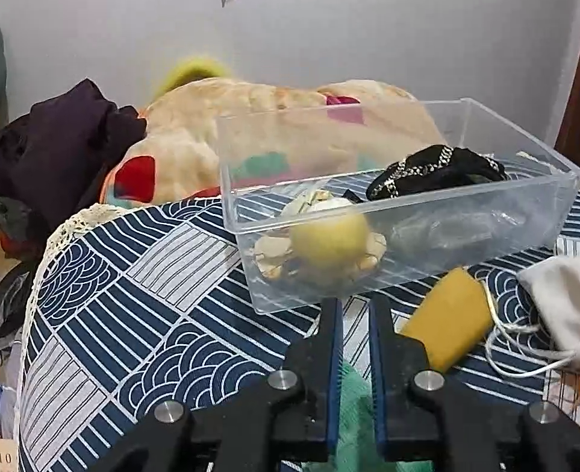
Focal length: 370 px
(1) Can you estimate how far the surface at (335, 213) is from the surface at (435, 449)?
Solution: 136 mm.
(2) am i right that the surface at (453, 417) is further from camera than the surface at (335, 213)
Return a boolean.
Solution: False
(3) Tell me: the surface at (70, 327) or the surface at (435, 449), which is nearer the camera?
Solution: The surface at (435, 449).
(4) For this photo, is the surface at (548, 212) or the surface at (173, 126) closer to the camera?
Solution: The surface at (548, 212).
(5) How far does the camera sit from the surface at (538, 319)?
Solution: 203 mm.
